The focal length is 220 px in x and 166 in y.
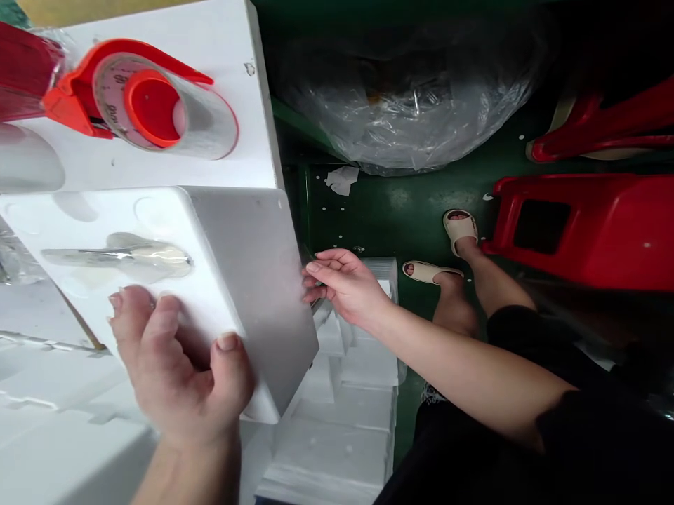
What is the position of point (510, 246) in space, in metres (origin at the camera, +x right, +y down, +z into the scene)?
(0.608, -0.029, 0.688)

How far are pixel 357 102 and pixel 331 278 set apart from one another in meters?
0.433

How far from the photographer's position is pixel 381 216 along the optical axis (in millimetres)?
968

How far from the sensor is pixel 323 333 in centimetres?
84.6

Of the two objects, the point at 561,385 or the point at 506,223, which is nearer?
the point at 561,385

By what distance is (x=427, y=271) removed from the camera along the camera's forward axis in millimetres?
945

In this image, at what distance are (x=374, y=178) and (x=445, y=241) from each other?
484 millimetres

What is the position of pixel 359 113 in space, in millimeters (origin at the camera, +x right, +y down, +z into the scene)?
(44, -349, 409)

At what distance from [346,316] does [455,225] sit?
757mm

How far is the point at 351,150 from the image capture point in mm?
531

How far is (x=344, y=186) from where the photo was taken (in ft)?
3.125

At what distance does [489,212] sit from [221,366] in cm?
101.7

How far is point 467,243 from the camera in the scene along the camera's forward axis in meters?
0.788

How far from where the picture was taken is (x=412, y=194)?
89.6 centimetres

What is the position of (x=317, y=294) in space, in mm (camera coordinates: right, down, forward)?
(-24, 77, 309)

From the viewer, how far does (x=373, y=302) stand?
254 mm

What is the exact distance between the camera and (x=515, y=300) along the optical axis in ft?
1.807

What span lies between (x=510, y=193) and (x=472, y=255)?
0.313 metres

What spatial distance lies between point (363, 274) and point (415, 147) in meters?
0.481
